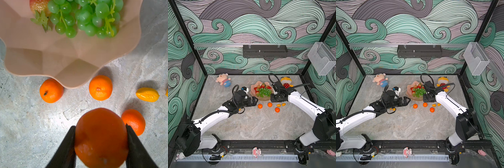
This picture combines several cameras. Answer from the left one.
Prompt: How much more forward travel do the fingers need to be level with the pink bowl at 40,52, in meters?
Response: Around 0.125 m to go.

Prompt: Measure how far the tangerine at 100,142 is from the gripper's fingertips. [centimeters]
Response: It's 2.4 cm.

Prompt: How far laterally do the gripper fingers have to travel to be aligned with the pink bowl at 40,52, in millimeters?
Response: Around 103 mm to the left.

